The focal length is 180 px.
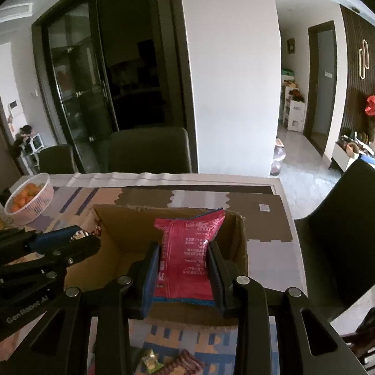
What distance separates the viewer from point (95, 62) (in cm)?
111.1

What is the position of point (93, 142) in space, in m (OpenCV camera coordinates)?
(-0.995, -0.494, 1.676)

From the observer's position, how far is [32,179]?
1.900 ft

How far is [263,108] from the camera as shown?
41.85 inches

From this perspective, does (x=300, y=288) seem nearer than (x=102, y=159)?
Yes

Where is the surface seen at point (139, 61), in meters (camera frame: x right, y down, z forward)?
(-0.391, -1.067, 1.182)

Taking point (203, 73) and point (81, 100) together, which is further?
point (81, 100)

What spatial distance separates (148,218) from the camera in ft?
0.84

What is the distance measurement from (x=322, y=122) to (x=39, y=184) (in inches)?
139.84

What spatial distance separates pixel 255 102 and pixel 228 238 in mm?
1105

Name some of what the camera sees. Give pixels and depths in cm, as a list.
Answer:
- open cardboard box [122,228]: 28.7 cm
- pink snack packet [189,254]: 10.9 cm

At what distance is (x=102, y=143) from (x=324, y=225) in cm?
190.9

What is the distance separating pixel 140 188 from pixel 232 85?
0.94 meters

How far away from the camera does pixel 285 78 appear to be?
2766 mm

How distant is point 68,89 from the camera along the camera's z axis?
1.30m

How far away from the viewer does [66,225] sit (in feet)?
1.44

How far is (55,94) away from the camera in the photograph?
1310 mm

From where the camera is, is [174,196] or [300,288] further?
[174,196]
